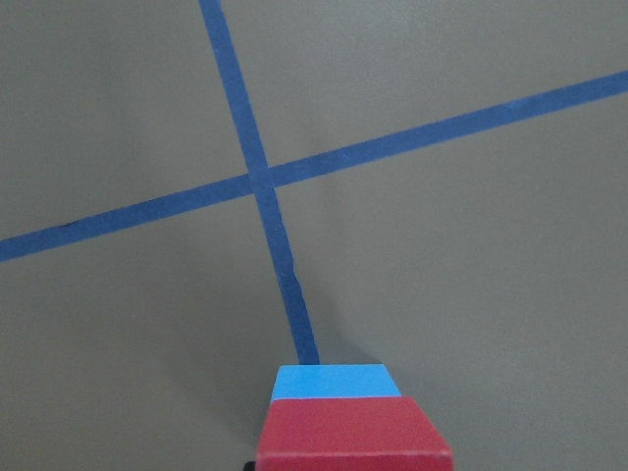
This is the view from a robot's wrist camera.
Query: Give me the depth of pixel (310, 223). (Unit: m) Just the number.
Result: 0.218
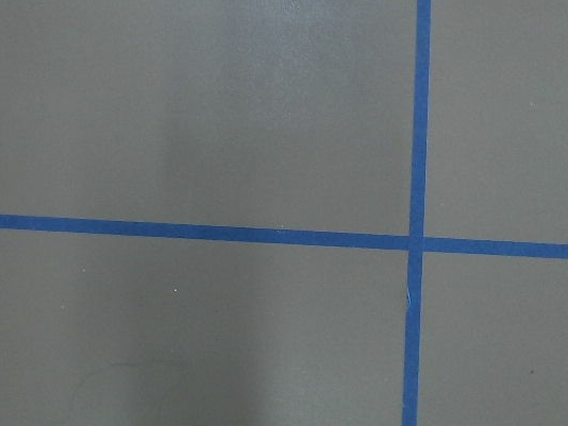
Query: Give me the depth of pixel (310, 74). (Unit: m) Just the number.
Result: 0.357
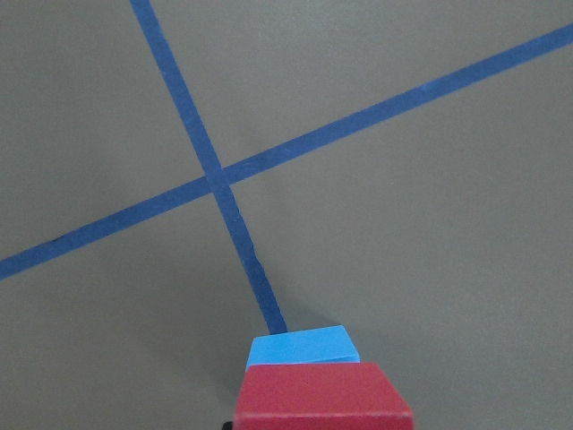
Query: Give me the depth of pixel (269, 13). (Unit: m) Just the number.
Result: 0.229
